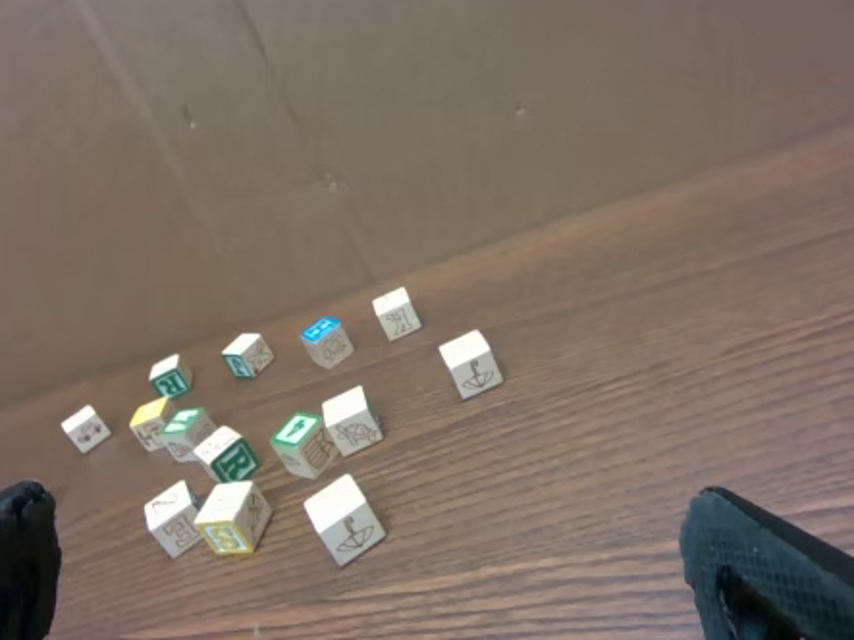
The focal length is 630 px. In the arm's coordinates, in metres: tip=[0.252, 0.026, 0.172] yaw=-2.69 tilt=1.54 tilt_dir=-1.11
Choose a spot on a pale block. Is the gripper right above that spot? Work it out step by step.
Pale block: pixel (349, 531)
Spot straight below the gripper: below the image
Error right in the image ~ -0.093 m
Error up in the image ~ 0.171 m
Image right, in the arm's axes = (cos(yaw), sin(yaw)) = (cos(-2.69), sin(-2.69)) = (-0.900, -0.436)
Image up, in the arm's axes = (-sin(yaw), cos(yaw)) = (0.436, -0.900)
Move = error right * image right + error up * image up = -0.093 * (-0.900, -0.436) + 0.171 * (0.436, -0.900) = (0.158, -0.113) m
New position = tip + move = (0.252, 0.026) + (0.158, -0.113) = (0.410, -0.087) m
Distance to move = sqrt(0.158**2 + (-0.113)**2) = 0.194 m
Lined up (within 0.02 m)? 0.194 >= 0.02, so no
